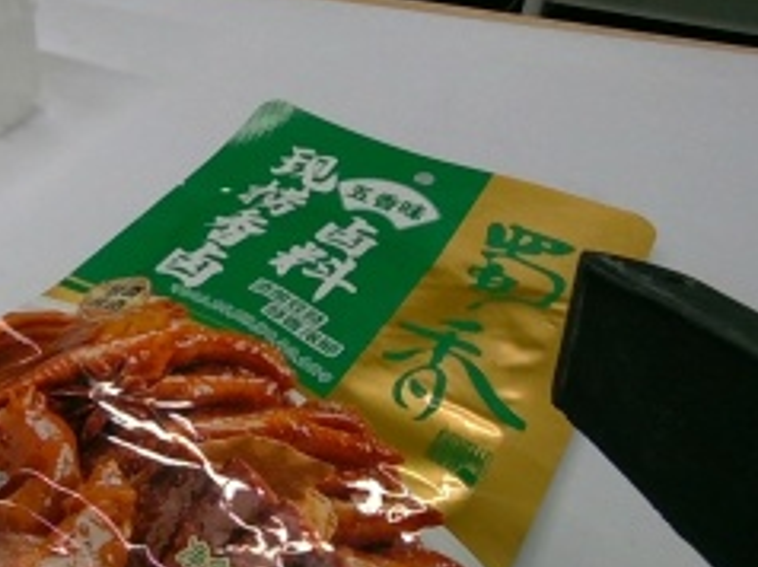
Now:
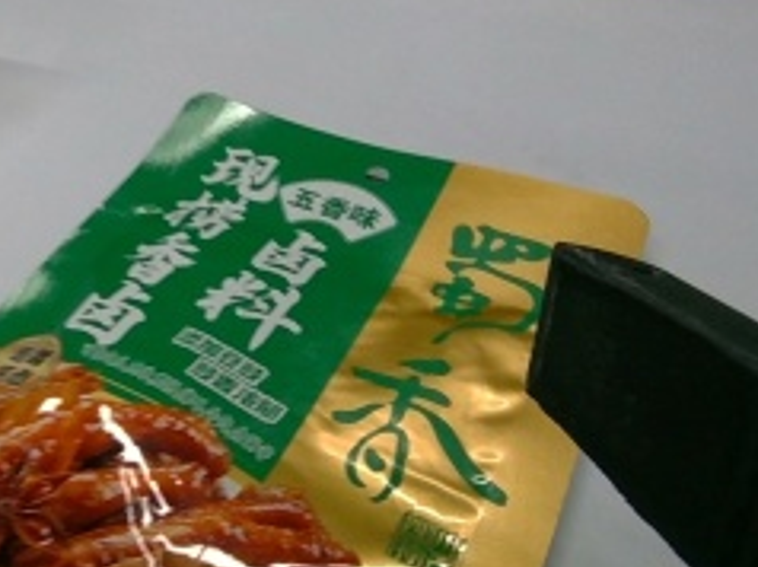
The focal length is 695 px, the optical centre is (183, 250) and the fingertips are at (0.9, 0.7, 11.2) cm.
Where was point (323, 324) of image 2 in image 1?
[375, 288]
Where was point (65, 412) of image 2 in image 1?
[157, 332]
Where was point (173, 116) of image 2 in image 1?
[246, 118]
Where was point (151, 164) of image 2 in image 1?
[225, 154]
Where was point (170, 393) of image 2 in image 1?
[246, 325]
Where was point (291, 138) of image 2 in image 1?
[350, 144]
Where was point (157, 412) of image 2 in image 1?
[236, 338]
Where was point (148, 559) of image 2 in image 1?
[230, 441]
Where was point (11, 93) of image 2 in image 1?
[93, 90]
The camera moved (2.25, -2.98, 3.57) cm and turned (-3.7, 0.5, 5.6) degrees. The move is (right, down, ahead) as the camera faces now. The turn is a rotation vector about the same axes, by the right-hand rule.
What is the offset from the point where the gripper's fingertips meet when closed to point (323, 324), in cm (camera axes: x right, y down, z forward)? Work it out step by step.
In image 1: (375, 288)
Lens distortion: small
Without the rotation = (375, 288) rotated by (3.7, -0.5, -5.6) degrees = (369, 225)
Parallax in y = 225 - 324 = -99 px
Pixels from centre = 225 - 250 = -25 px
Depth = (focal length × move down - pixels from centre × move ahead) / parallax = (695 × (-2.98) - (-25) × 3.57) / (-99) = (-2071.1 - (-89.25)) / (-99) = -1981.85 / (-99) = 20.0 cm
Right of the camera = (x - centre x) × depth / focal length = (323 - 183) × 20.0 / 695 = 4.0 cm
Down from the camera = (y - centre y) × depth / focal length = (324 - 250) × 20.0 / 695 = 2.1 cm
From the fingertips = (right, down, depth) - fingertips = (4.0, 2.1, 20.0) - (0.9, 0.7, 11.2) = (3.1, 1.4, 8.8) cm
Would closing now pinch that exact spot? no
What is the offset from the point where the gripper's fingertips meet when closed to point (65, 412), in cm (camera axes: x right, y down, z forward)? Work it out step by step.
In image 1: (157, 332)
Lens distortion: small
Without the rotation = (157, 332) rotated by (3.7, -0.5, -5.6) degrees = (157, 289)
Parallax in y = 289 - 412 = -123 px
Pixels from centre = 289 - 250 = 39 px
Depth = (focal length × move down - pixels from centre × move ahead) / parallax = (695 × (-2.98) - 39 × 3.57) / (-123) = (-2071.1 - 139.23) / (-123) = -2210.33 / (-123) = 18.0 cm
Right of the camera = (x - centre x) × depth / focal length = (65 - 183) × 18.0 / 695 = -3.1 cm
Down from the camera = (y - centre y) × depth / focal length = (412 - 250) × 18.0 / 695 = 4.2 cm
From the fingertips = (right, down, depth) - fingertips = (-3.1, 4.2, 18.0) - (0.9, 0.7, 11.2) = (-4.0, 3.5, 6.8) cm
Would closing now pinch that exact spot? no
